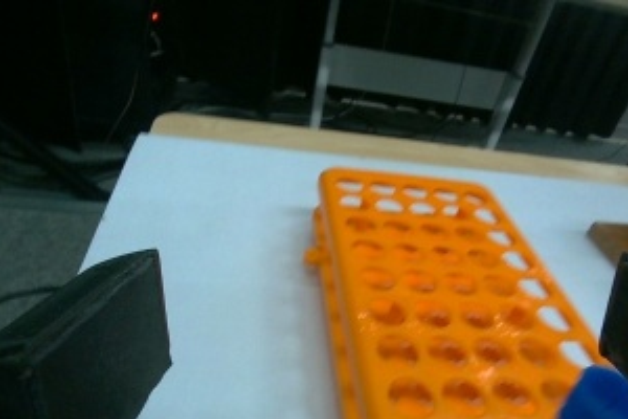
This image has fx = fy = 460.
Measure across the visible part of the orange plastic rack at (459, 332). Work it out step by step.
Real span: about 12.8 cm
Edge pixels: (331, 343), (578, 314)
Span in the image = sqrt((578 - 331)^2 + (343 - 314)^2) = 249 px
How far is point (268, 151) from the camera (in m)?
0.41
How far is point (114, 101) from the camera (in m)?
1.32
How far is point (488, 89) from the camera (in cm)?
181.1
